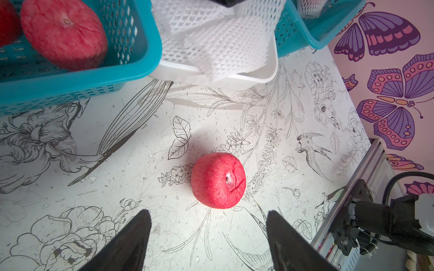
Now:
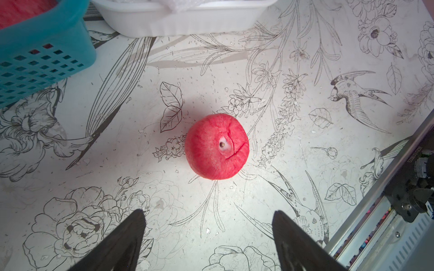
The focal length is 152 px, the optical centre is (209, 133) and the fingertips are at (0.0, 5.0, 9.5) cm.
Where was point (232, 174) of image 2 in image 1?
[233, 204]
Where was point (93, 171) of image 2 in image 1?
[97, 190]
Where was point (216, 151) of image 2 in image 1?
[224, 184]
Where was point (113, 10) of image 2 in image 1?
[161, 65]
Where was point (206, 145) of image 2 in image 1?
[218, 178]
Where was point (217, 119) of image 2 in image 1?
[226, 157]
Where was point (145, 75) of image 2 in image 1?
[162, 108]
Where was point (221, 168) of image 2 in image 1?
[227, 199]
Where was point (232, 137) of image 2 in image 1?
[235, 174]
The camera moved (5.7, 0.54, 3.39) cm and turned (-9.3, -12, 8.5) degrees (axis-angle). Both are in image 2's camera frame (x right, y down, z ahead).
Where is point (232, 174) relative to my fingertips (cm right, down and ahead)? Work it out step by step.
Same point in image 1: (233, 204)
Lens distortion: small
With the camera's turn undone = (233, 204) rotated by (9.3, 12, -8.5) degrees = (273, 173)
Disparity in x = 273 − 232 = 41 px
Pixels from centre = 273 − 209 = 64 px
Depth = (focal length × move right − pixels from centre × move ahead) ÷ disparity = (152 × 5.7 − 64 × 3.39) ÷ 41 = (866.4 − 216.96) ÷ 41 = 649.44 ÷ 41 = 15.8 cm
Right of the camera ≈ 2.3 cm
Down from the camera ≈ 4.0 cm
Offset = (right, down, depth) − fingertips = (2.3, 4.0, 15.8) − (0.0, 5.0, 9.5) = (2.3, -1.0, 6.3) cm
Would the fingertips close on that exact spot? no
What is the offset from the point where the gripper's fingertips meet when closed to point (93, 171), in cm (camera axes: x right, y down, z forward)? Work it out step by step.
Same point in image 1: (97, 190)
Lens distortion: small
With the camera's turn undone = (97, 190) rotated by (9.3, 12, -8.5) degrees = (150, 170)
Disparity in x = 150 − 93 = 57 px
Pixels from centre = 150 − 209 = -59 px
Depth = (focal length × move right − pixels from centre × move ahead) ÷ disparity = (152 × 5.7 − (-59) × 3.39) ÷ 57 = (866.4 − (-200.01)) ÷ 57 = 1066.41 ÷ 57 = 18.7 cm
Right of the camera ≈ -14.2 cm
Down from the camera ≈ 4.5 cm
Offset = (right, down, depth) − fingertips = (-14.2, 4.5, 18.7) − (0.0, 5.0, 9.5) = (-14.2, -0.5, 9.2) cm
Would the fingertips close on that exact spot? no
